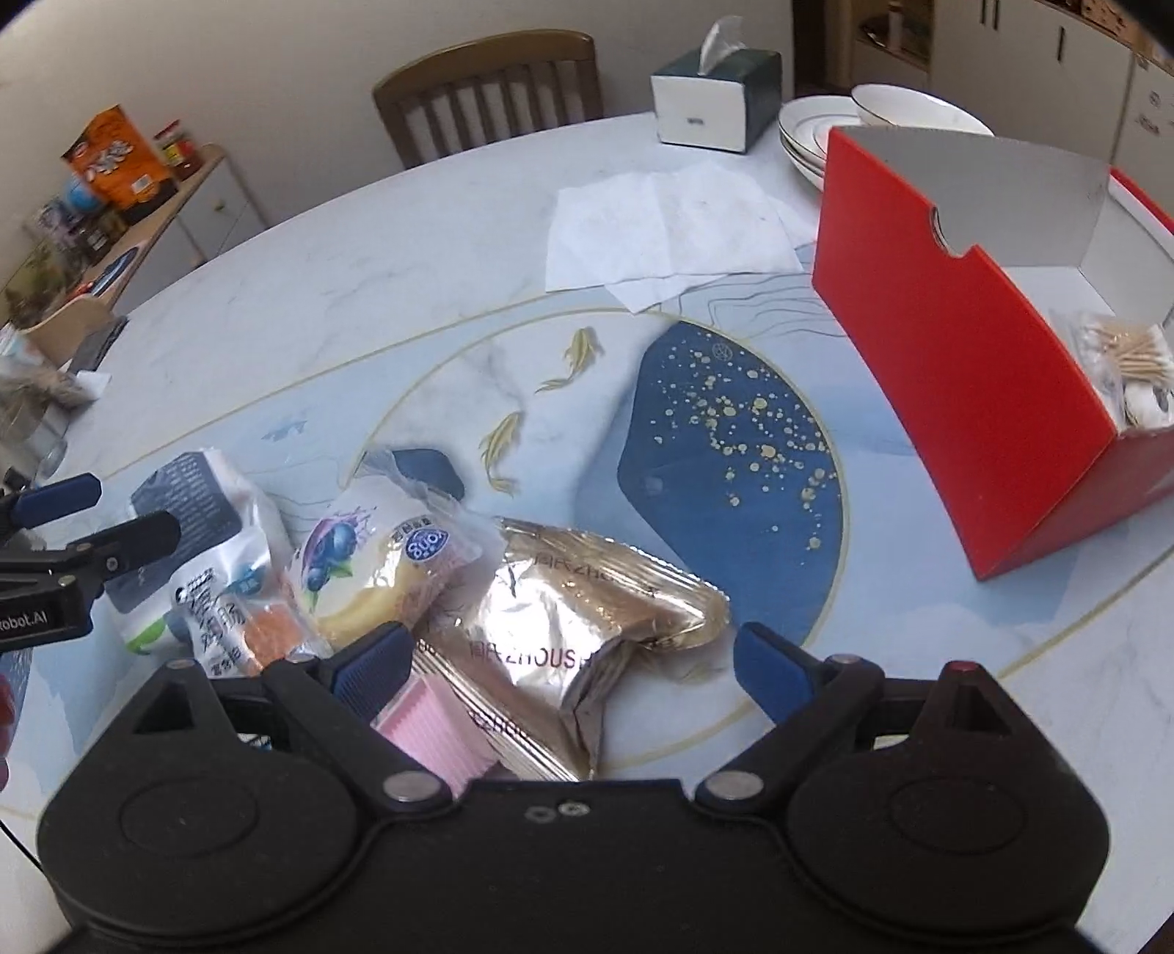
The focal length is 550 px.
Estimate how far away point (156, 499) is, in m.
0.216
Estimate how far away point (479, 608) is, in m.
0.184
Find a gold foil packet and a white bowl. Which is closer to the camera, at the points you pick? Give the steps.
Gold foil packet: pixel (540, 634), depth: about 17.6 cm
White bowl: pixel (882, 104), depth: about 28.4 cm
Compare the depths: 17.6 < 28.4
Answer: gold foil packet
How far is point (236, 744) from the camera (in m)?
0.056
